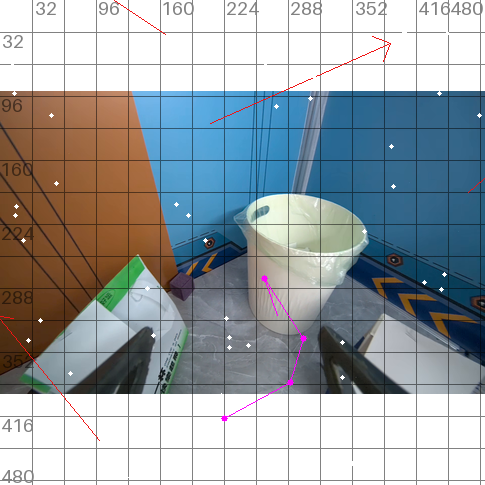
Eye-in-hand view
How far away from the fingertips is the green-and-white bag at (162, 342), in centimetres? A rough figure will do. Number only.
35
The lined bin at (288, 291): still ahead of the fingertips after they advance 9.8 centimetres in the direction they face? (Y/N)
Y
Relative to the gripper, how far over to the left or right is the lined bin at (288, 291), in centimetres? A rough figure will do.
right by 11
